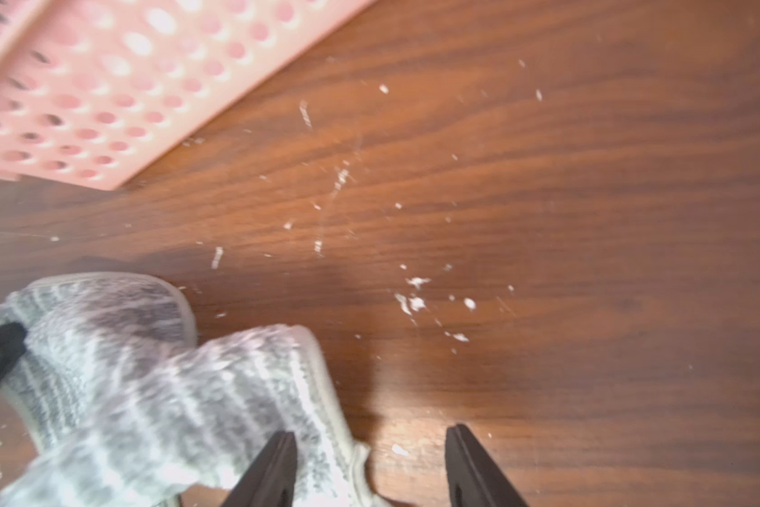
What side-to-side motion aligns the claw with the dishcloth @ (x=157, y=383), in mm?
left: 85 mm

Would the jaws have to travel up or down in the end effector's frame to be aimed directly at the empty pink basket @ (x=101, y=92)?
up

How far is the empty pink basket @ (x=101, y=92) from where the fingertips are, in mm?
184 mm

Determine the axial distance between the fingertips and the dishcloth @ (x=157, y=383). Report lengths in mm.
33 mm

